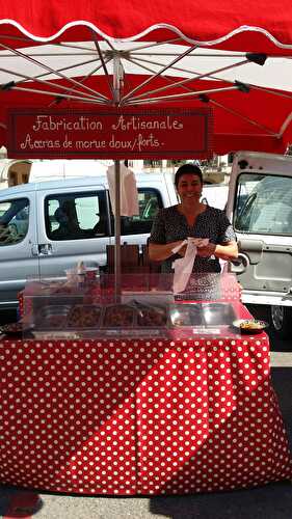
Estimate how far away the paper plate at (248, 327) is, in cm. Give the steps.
Endpoints: (233, 326), (267, 326)
True size ≈ 18.8 cm
Apparent size = 267 − 233 = 34 px
Focal length ≈ 610 px
Distance = focal length × true size ÷ apparent size = 610 × 18.8 ÷ 34 = 337.3 cm
